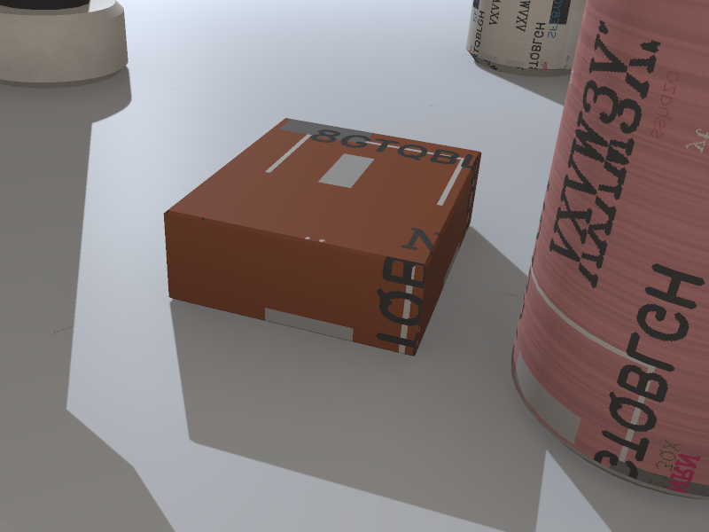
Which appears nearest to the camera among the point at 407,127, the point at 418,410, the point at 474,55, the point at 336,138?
the point at 418,410

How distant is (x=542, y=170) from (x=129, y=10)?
35.1 centimetres

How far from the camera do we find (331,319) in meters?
0.204

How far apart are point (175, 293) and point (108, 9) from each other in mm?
228

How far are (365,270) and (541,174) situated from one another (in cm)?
15.5

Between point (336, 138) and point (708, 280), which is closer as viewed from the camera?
point (708, 280)

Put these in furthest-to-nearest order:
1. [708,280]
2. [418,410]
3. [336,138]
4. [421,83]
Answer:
[421,83]
[336,138]
[418,410]
[708,280]

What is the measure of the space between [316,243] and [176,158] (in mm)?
136

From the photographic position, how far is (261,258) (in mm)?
202

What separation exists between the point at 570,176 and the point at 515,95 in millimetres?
280

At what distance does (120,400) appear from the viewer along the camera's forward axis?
0.180 meters

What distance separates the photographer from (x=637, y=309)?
0.147 metres

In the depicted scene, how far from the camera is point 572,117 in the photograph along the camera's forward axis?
155 mm

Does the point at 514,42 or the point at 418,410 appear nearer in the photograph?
the point at 418,410

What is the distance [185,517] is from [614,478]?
9.3 cm

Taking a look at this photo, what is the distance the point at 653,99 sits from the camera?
0.132 meters

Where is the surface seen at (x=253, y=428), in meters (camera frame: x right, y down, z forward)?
(-0.023, 0.037, 0.174)

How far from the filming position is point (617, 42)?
13.7cm

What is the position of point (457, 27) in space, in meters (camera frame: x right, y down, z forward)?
(0.077, -0.176, 0.562)

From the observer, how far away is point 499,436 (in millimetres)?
178

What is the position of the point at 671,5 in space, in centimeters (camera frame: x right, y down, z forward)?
(5.2, -4.3, 12.5)

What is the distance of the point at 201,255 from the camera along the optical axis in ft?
0.681
